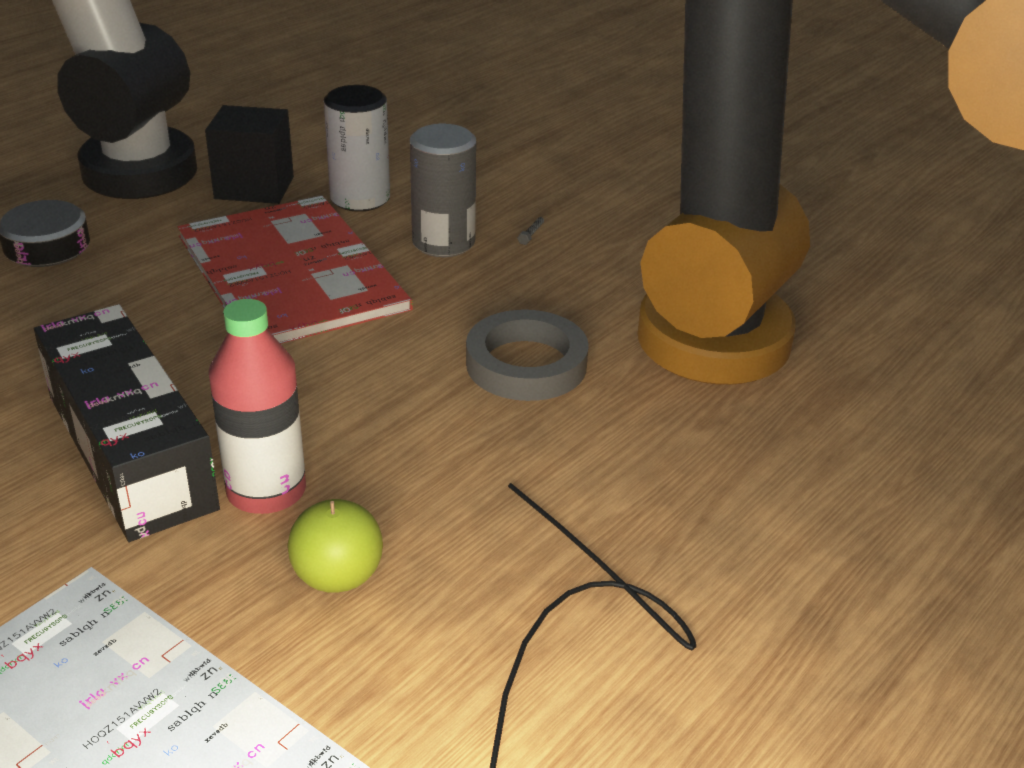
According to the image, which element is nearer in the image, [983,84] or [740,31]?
[983,84]

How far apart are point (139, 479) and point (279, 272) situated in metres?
0.370

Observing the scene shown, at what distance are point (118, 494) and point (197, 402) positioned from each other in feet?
0.599

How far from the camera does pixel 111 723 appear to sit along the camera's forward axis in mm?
785

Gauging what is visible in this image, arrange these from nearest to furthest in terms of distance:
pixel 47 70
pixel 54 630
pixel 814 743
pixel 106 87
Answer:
pixel 814 743, pixel 54 630, pixel 106 87, pixel 47 70

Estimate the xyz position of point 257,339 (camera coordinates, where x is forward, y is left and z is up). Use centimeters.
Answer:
(87.8, 18.2, 3.2)

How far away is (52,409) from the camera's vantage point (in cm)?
104.6

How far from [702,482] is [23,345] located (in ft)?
2.045

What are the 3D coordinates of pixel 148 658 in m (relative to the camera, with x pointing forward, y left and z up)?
(0.829, 0.245, -0.185)

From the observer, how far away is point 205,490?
931 mm

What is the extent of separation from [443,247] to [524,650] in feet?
1.750

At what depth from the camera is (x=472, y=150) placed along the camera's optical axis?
121.5 cm

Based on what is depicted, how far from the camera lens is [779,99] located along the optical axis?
3.266 feet

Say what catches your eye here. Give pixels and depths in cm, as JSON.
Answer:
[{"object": "bottle", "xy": [257, 413], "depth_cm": 89.2}, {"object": "can", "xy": [357, 147], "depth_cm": 129.5}]

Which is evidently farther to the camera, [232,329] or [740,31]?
[740,31]

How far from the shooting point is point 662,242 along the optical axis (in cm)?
106.1

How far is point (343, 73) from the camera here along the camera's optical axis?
5.438 feet

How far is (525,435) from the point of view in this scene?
103.5 cm
